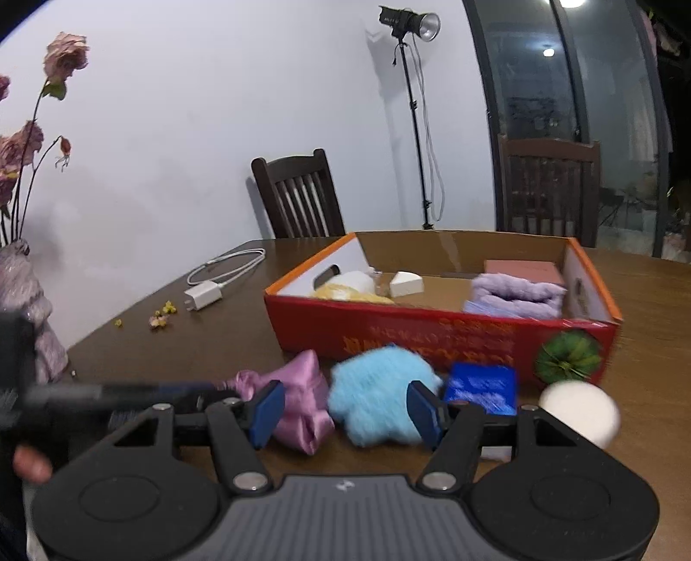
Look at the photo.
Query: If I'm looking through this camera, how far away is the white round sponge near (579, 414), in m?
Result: I'd say 0.163m.
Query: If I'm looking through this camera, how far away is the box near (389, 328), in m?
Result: I'd say 0.266m.
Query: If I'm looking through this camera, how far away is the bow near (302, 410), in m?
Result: I'd say 0.210m.
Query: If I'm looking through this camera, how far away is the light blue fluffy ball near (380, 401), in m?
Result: I'd say 0.218m.
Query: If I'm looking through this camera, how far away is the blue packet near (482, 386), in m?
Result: I'd say 0.216m.
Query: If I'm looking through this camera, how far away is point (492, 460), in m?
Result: I'd say 0.182m.
